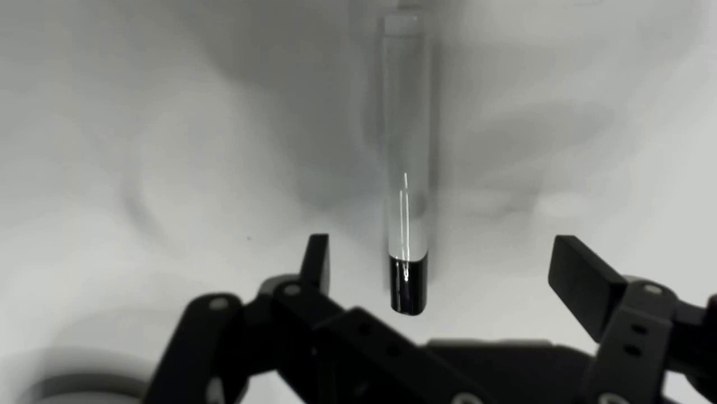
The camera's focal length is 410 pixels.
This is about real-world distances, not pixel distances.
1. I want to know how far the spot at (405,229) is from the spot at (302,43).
0.097m
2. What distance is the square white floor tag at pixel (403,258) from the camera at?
I can't answer that: there isn't a square white floor tag in the photo.
